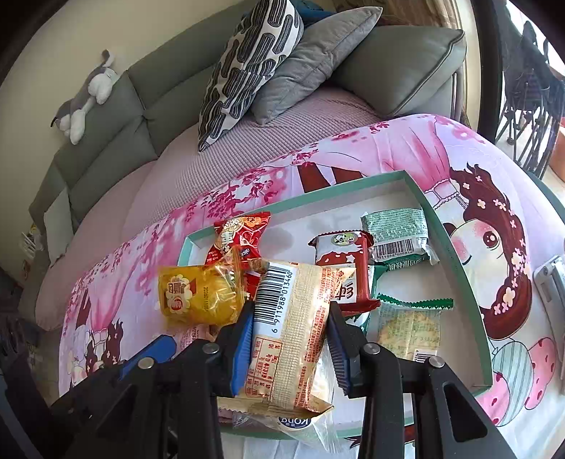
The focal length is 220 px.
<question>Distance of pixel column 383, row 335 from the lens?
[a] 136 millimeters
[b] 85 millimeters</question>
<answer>[a]</answer>
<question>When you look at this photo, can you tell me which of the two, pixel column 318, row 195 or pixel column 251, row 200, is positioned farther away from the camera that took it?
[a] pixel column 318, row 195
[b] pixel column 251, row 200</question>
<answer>[b]</answer>
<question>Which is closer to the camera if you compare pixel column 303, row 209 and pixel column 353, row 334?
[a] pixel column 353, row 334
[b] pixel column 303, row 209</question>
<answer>[a]</answer>
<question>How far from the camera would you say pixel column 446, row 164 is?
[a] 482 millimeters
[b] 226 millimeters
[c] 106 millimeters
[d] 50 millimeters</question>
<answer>[b]</answer>
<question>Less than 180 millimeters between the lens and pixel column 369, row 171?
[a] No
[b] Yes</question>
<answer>[a]</answer>
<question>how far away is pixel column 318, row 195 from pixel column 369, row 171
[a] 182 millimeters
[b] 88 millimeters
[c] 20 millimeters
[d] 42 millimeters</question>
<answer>[b]</answer>
